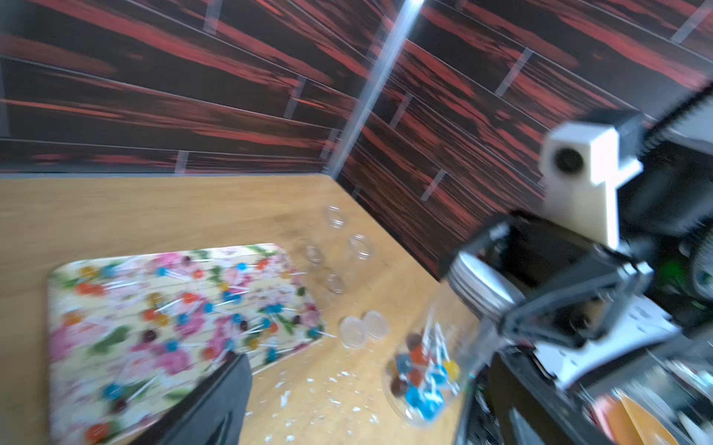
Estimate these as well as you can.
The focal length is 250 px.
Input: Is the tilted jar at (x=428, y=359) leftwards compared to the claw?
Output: Nope.
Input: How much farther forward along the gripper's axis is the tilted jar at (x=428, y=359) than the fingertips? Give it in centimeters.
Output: About 6.3 centimeters.
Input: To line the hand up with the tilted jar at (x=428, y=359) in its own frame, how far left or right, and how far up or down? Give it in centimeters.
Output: Right: 4.7 centimeters, down: 8.1 centimeters.
